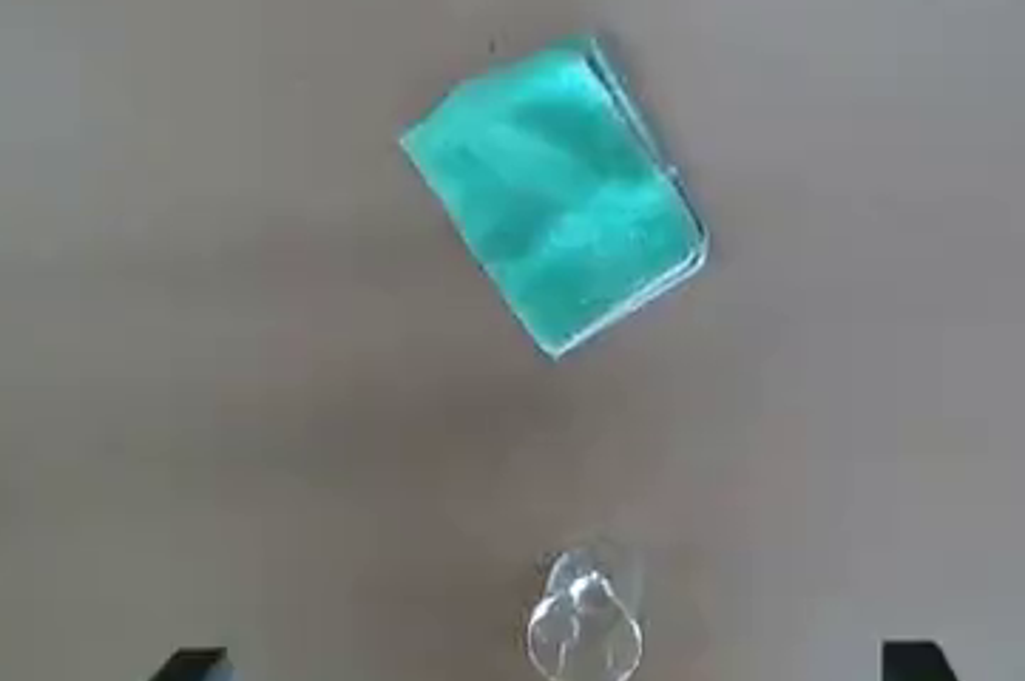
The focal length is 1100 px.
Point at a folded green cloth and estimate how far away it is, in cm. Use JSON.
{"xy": [560, 197], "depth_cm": 58.7}
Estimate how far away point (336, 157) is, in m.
0.605
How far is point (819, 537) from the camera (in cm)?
62.5
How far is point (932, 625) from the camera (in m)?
0.630
